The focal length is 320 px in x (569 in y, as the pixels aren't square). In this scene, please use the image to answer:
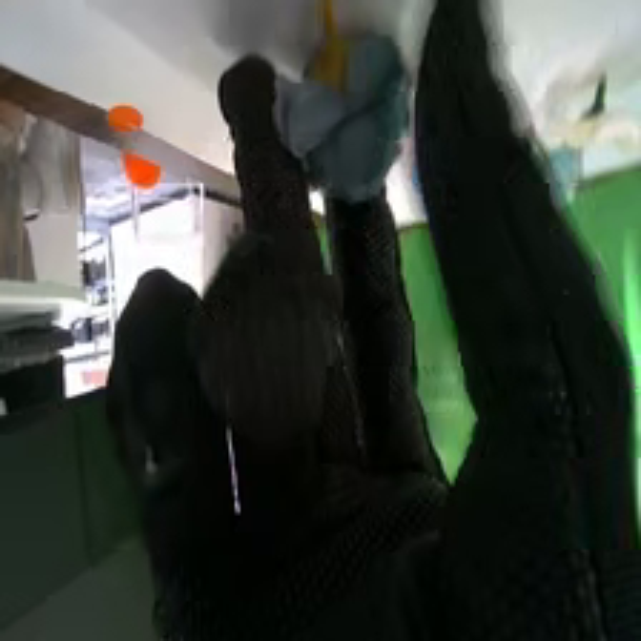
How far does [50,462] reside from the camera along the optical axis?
47.4 centimetres

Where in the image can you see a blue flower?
(361, 133)

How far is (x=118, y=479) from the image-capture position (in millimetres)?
549

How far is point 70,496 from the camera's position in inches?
19.26

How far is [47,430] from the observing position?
477mm

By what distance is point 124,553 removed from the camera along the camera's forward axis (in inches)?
21.29

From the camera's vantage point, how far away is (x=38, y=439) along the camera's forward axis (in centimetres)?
46.7
